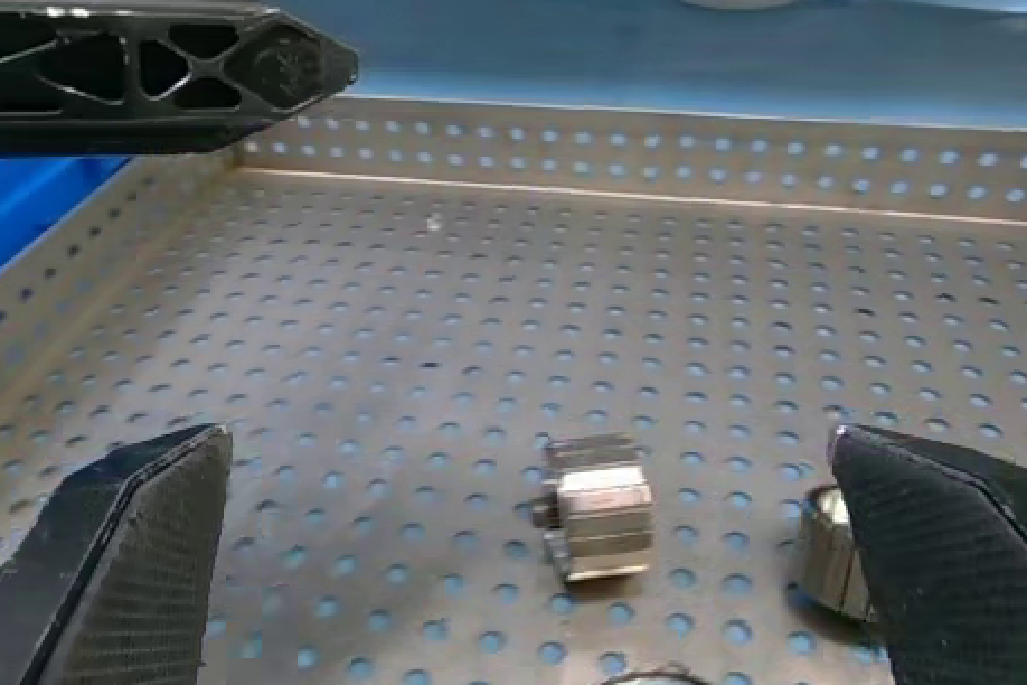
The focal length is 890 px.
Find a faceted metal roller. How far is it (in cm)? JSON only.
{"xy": [591, 511], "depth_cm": 21.8}
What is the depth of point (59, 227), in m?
0.336
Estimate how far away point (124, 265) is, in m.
0.372
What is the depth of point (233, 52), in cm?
13.1
